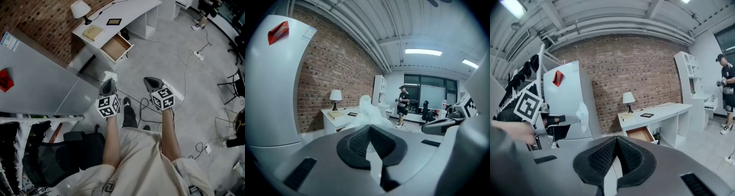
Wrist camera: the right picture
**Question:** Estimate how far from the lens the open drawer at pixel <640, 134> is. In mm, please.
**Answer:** roughly 788 mm

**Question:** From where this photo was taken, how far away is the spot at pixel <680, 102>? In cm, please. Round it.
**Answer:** roughly 129 cm

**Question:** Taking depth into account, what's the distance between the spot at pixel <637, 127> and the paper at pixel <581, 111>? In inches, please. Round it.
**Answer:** roughly 28 in

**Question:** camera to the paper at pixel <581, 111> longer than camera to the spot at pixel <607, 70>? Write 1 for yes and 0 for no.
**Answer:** 0

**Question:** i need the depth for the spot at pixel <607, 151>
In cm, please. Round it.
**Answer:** roughly 7 cm

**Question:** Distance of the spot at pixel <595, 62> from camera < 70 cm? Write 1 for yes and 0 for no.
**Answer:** 0

